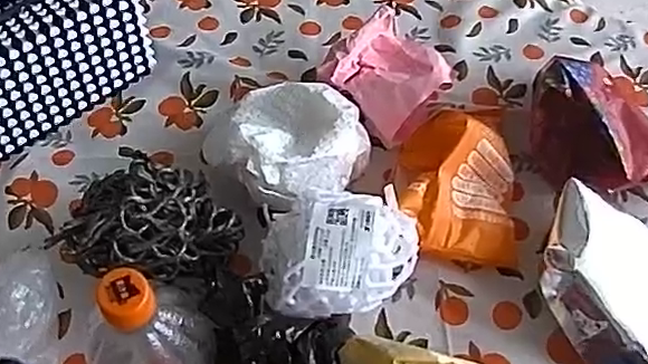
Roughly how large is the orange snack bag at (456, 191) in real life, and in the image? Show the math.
True size ~ 11.3 cm
Endpoints: (454, 109), (459, 266)
Size in the image = sqrt((459 - 454)**2 + (266 - 109)**2) = 157 px
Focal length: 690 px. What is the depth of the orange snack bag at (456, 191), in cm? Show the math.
Depth = focal length * true size / size in the image = 690 * 11.3 / 157 = 49.7 cm
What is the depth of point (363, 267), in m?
0.414
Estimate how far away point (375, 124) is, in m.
0.543
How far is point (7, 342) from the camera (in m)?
0.399
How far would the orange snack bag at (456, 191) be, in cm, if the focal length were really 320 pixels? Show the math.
Depth = focal length * true size / size in the image = 320 * 11.3 / 157 = 23.0 cm
